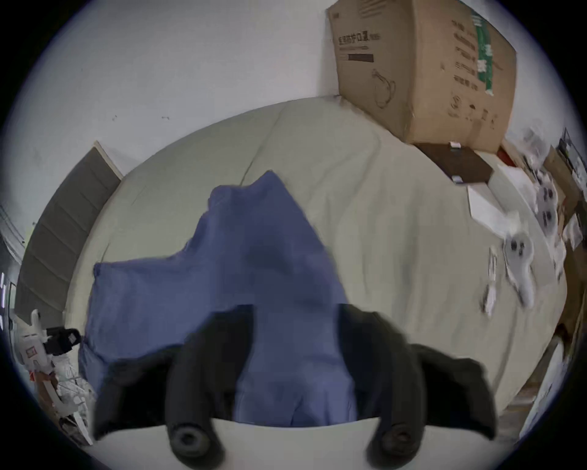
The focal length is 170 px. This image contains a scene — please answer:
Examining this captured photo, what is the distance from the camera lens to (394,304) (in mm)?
164

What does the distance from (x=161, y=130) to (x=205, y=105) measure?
313mm

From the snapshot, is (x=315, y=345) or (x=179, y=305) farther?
(x=179, y=305)

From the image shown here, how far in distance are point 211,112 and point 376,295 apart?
1.015 meters

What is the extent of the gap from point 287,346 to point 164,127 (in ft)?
3.736

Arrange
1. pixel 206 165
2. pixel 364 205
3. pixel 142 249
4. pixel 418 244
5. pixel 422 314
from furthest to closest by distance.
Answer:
pixel 206 165
pixel 142 249
pixel 364 205
pixel 418 244
pixel 422 314

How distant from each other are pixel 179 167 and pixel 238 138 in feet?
0.739

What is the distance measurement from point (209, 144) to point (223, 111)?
0.356 meters

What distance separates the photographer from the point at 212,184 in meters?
0.357

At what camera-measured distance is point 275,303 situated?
193 mm

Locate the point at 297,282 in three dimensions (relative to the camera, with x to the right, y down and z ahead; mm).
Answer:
(5, 55, 200)

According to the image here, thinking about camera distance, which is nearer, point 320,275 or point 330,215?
point 320,275

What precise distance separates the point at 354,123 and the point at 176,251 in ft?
1.825

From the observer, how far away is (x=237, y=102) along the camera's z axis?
2.209 ft

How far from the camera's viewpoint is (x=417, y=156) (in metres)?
0.303

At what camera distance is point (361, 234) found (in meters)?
0.221

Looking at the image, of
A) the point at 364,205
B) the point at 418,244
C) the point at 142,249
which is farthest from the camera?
the point at 142,249

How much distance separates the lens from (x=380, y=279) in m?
0.184

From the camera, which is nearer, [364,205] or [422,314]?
[422,314]

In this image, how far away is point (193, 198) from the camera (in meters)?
0.343

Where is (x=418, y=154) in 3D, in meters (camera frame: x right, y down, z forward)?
(0.293, -0.190, 0.308)

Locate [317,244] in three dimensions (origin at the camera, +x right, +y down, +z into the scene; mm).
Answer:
(32, 12, 224)

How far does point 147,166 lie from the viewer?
0.657 meters
